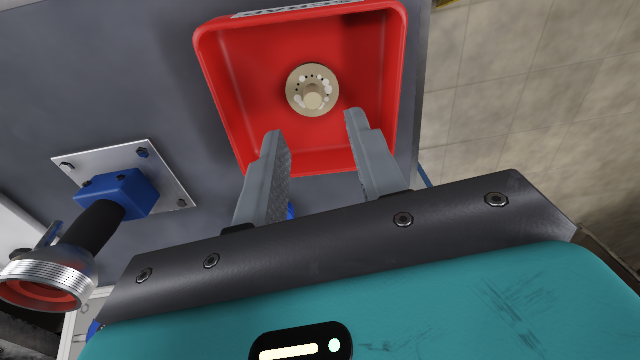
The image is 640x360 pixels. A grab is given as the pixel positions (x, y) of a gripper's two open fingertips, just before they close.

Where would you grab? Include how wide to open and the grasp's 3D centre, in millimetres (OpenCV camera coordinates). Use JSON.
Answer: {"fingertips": [[274, 94], [352, 88]], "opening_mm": 62, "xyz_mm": [-5, -71, 201]}

